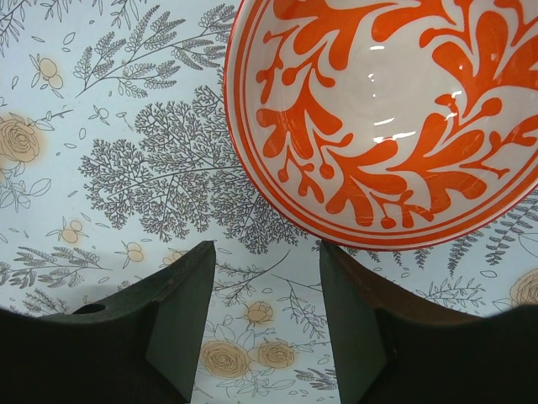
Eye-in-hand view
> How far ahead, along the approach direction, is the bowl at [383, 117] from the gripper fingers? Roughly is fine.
roughly 2 inches
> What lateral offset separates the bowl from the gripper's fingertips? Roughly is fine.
right 2 inches
